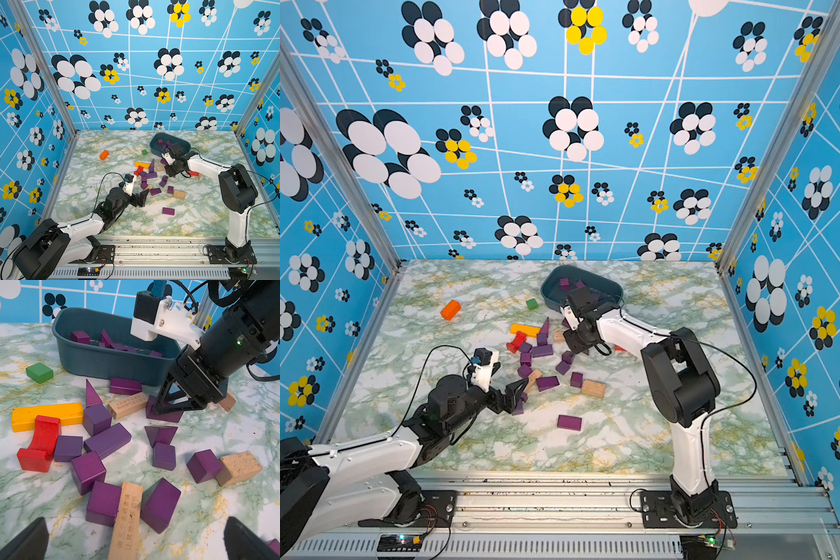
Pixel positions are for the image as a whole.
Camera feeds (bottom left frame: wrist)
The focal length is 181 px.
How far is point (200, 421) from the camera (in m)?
0.34
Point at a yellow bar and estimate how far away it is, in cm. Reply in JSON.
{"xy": [46, 412], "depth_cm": 25.3}
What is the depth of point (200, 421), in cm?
34.4
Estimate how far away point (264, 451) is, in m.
0.33
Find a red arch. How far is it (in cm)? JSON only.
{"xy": [44, 439], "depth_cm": 22.3}
